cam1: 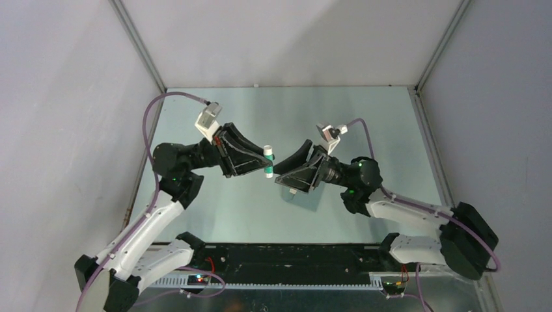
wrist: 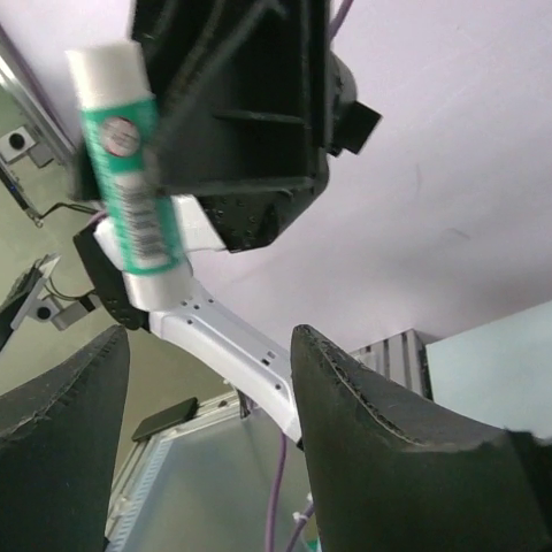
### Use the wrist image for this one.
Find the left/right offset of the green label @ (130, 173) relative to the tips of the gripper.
Left 0.8 inches

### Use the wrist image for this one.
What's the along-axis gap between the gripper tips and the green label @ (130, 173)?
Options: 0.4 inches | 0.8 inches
0.8 inches

